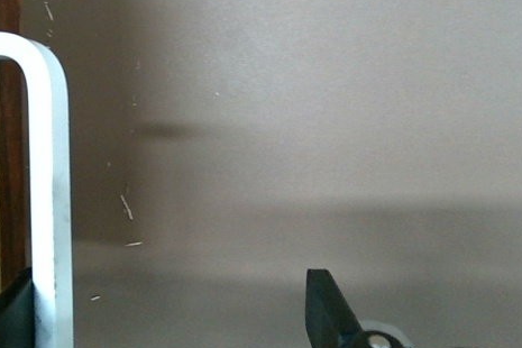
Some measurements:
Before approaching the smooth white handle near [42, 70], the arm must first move 0.041 meters to the left and 0.078 meters up.
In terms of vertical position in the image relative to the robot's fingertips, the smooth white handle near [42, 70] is further up.
